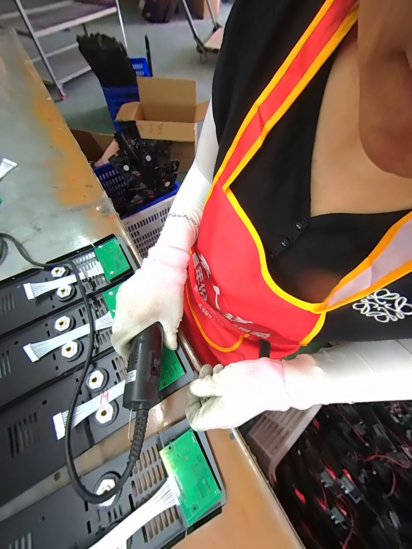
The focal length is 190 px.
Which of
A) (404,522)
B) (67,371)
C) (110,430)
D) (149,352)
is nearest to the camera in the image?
(149,352)

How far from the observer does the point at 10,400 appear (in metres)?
0.262

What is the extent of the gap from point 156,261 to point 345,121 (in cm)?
22.4

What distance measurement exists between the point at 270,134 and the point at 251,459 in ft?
1.220

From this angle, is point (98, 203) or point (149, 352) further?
point (98, 203)

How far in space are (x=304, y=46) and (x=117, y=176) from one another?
1.389 meters

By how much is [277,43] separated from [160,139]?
1508 mm

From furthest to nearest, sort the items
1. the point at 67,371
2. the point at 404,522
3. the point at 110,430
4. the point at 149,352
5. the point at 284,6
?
the point at 404,522 → the point at 67,371 → the point at 110,430 → the point at 149,352 → the point at 284,6

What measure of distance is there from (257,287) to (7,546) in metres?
0.377

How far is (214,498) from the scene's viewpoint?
22.4 cm

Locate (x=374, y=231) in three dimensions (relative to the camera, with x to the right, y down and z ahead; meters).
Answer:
(0.128, -0.033, 0.148)

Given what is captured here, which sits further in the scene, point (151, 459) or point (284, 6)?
point (151, 459)

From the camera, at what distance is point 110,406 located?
25.9 cm

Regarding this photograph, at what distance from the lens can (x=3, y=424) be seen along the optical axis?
0.249m

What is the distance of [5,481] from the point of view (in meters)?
0.222

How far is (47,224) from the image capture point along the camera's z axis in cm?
42.1

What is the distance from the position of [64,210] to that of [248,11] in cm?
45.6

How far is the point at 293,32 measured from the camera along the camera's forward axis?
0.137m

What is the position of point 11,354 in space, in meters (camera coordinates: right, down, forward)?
(-0.289, 0.119, 0.290)

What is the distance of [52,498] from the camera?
0.221m

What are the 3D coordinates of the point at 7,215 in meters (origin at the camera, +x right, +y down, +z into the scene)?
(-0.437, -0.129, 0.428)

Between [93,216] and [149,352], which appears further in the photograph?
[93,216]

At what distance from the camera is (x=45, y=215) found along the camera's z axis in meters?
0.433
